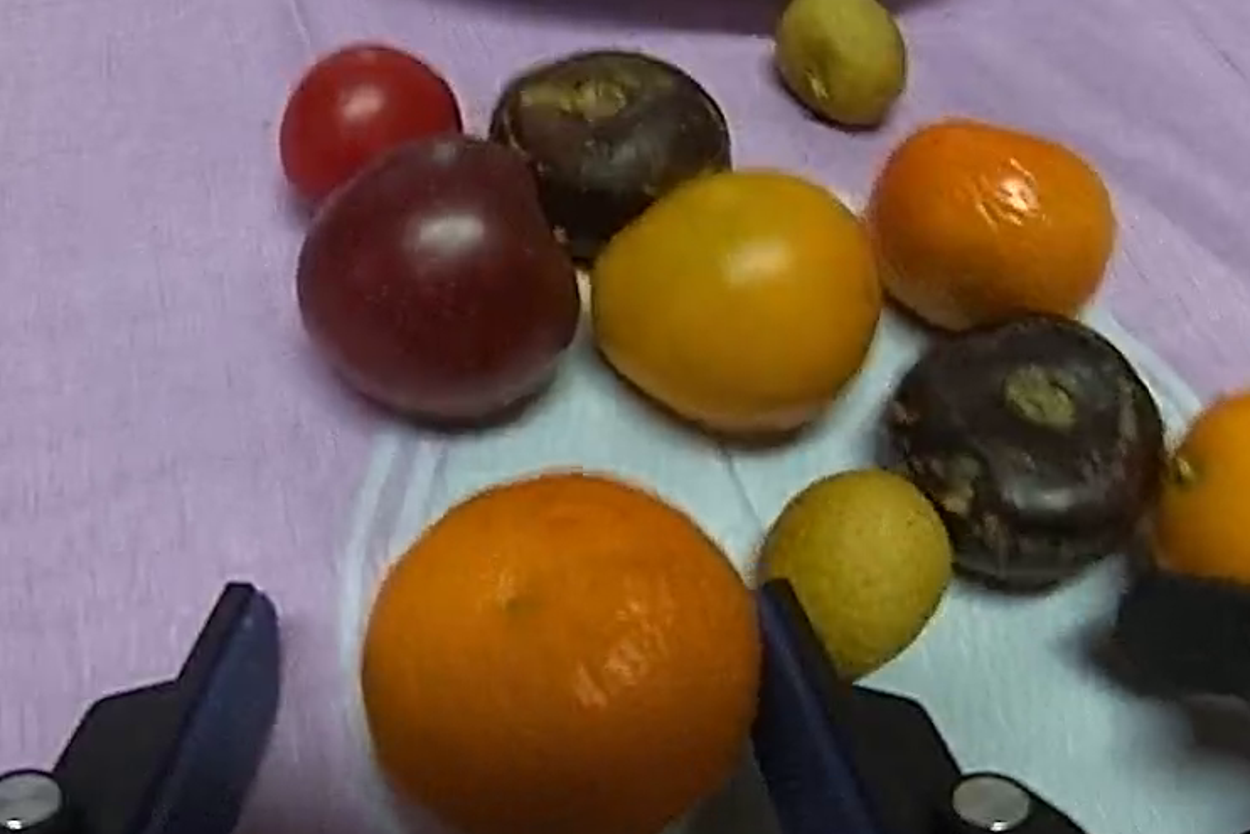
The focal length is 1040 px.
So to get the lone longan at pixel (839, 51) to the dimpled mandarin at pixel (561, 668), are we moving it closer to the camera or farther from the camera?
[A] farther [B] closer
B
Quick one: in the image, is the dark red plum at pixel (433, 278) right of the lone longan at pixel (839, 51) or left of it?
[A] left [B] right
A
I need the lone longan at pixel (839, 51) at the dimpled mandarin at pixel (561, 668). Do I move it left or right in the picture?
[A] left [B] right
A
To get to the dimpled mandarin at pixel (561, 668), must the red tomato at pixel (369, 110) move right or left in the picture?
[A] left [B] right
B
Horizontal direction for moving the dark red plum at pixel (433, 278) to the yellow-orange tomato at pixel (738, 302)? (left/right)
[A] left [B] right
B
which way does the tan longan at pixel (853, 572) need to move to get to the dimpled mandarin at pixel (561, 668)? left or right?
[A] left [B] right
A
